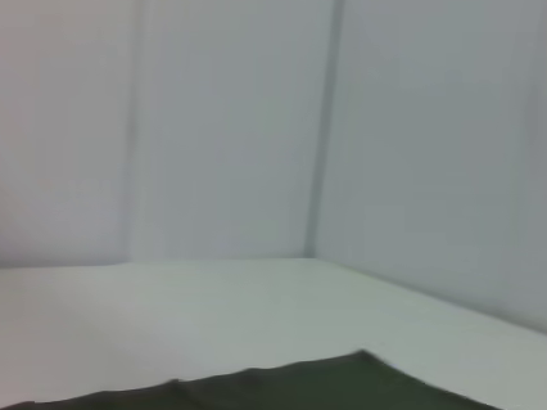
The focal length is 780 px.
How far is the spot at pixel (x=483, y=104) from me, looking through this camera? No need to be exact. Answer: 110 centimeters from the camera.
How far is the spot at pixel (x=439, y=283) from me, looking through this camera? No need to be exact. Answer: 117 centimeters from the camera.
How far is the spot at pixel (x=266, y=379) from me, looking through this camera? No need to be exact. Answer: 72 centimeters from the camera.
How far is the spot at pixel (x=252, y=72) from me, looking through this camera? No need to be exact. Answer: 122 centimeters from the camera.
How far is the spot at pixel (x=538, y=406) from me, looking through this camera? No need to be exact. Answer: 75 centimeters from the camera.
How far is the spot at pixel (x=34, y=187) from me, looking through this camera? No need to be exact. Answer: 103 centimeters from the camera.
